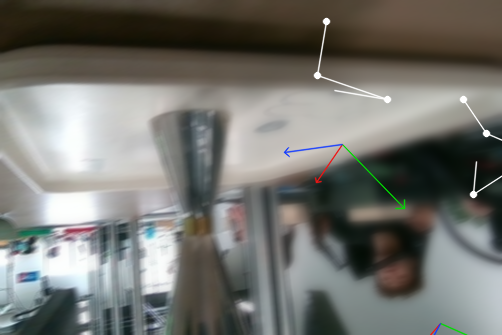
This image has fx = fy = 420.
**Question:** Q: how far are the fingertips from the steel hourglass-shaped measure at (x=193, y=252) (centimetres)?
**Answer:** 3.6 centimeters

